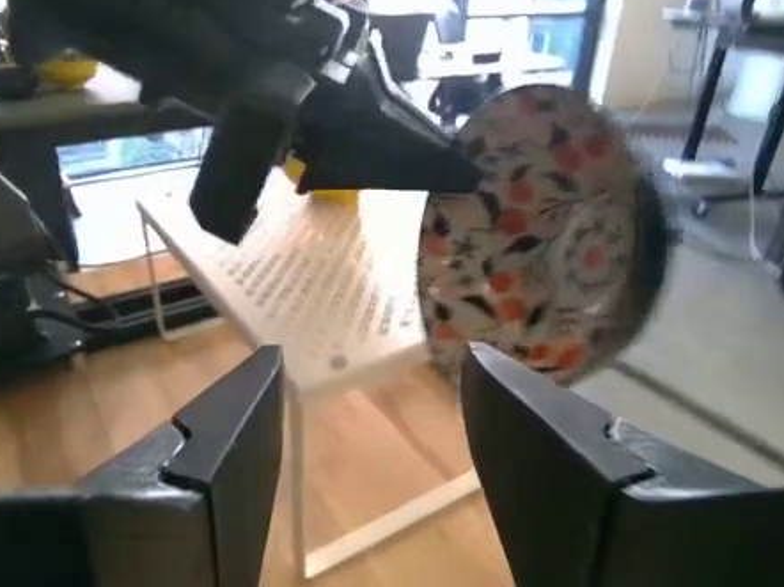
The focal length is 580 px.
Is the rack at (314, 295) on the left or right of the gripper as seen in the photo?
Left.
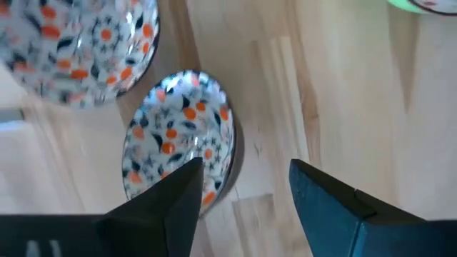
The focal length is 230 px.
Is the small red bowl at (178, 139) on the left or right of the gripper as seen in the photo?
Left.
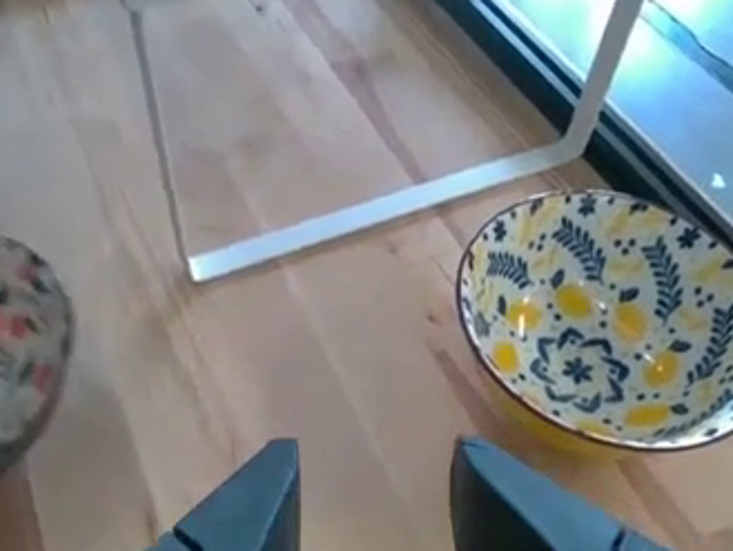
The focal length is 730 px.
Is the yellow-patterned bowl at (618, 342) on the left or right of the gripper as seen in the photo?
Right.
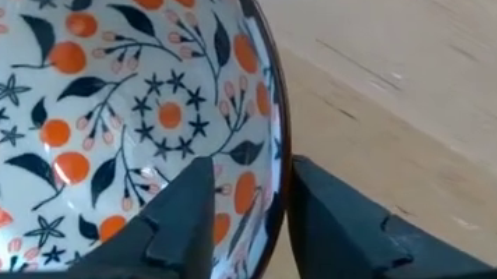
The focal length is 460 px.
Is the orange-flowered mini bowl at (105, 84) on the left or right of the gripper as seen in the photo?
Left.
